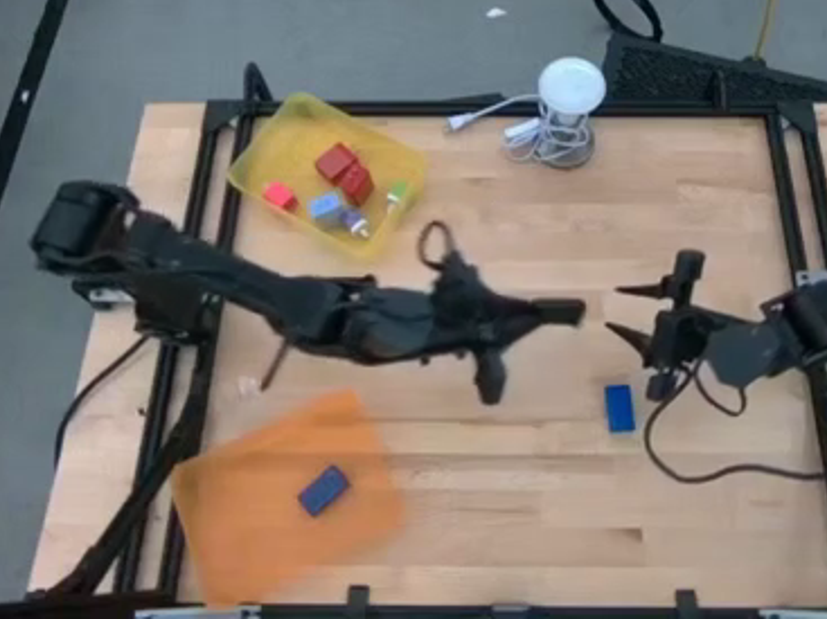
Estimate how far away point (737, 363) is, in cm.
70.4
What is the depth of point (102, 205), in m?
0.688
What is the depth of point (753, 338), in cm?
70.4
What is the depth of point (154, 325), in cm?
90.4
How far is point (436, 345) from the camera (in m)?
0.756
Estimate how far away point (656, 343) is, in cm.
76.6
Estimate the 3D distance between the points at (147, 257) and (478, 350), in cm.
33.6
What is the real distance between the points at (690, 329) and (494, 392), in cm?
21.9
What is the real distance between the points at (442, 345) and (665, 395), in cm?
26.2
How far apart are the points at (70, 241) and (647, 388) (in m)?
0.609
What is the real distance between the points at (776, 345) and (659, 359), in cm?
16.4
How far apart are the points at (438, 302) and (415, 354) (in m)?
0.060
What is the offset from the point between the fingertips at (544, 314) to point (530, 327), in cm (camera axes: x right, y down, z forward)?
-1.6, 1.3, -1.8
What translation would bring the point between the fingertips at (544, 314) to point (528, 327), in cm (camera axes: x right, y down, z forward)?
-1.9, 1.2, -2.1
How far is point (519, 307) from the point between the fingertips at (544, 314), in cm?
3.1
